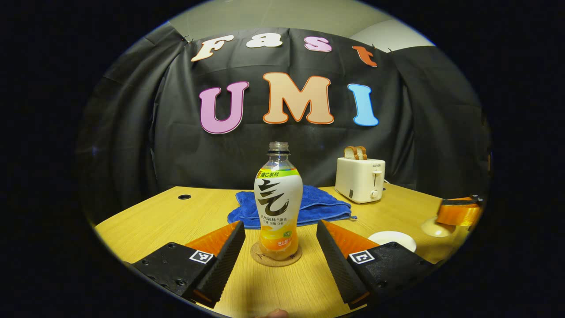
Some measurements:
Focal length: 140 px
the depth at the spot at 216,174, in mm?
623 mm
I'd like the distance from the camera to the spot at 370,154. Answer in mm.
645 mm
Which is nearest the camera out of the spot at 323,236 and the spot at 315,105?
The spot at 323,236
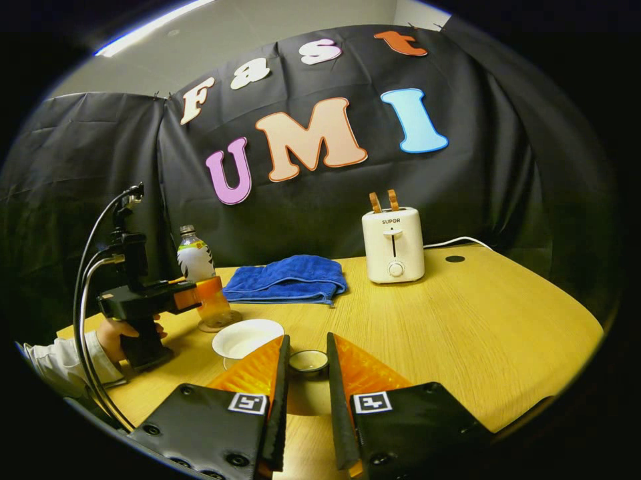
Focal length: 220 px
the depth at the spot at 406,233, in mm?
387 mm
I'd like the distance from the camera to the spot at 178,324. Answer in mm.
351 mm
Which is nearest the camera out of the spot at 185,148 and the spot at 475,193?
The spot at 475,193
